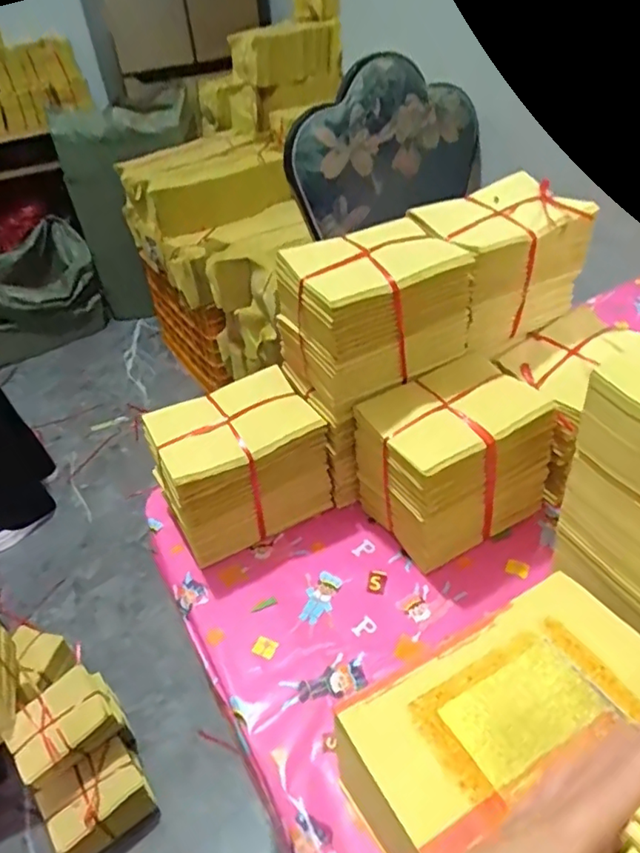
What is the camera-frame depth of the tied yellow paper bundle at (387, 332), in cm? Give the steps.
Edges: (340, 237), (340, 422)
Real span across the view ≈ 18.8 cm
Apparent span = 422 - 237 = 185 px
Focal length ≈ 590 px
Depth = focal length × real span / apparent span = 590 × 18.8 / 185 = 60.0 cm
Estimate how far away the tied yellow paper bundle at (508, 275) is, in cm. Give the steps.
Edges: (593, 202), (470, 349)
Real span across the view ≈ 21.2 cm
Apparent span = √((593 - 470)² + (349 - 202)²) = 192 px
Depth = focal length × real span / apparent span = 590 × 21.2 / 192 = 65.1 cm
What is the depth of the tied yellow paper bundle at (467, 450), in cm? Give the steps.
Edges: (359, 502), (554, 404)
Real span across the view ≈ 22.6 cm
Apparent span = √((554 - 359)² + (502 - 404)²) = 218 px
Depth = focal length × real span / apparent span = 590 × 22.6 / 218 = 61.2 cm
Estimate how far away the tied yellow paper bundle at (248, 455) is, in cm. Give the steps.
Edges: (163, 493), (327, 423)
Real span across the view ≈ 19.5 cm
Apparent span = √((327 - 163)² + (493 - 423)²) = 178 px
Depth = focal length × real span / apparent span = 590 × 19.5 / 178 = 64.6 cm
